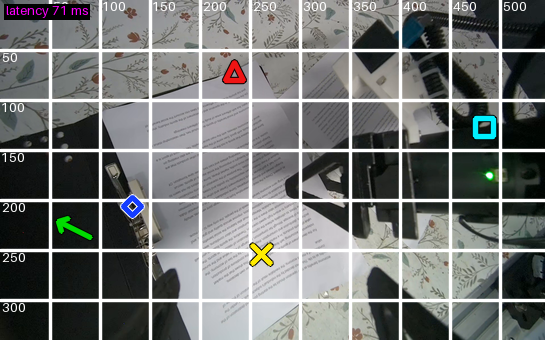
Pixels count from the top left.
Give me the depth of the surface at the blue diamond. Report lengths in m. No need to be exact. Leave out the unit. 0.22
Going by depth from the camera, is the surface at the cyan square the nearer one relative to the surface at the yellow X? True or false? true
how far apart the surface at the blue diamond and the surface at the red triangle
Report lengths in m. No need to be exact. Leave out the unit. 0.22
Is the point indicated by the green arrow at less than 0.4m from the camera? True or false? true
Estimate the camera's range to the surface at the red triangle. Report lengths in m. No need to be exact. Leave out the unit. 0.29
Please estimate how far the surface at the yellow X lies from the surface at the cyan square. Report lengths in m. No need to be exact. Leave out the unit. 0.23
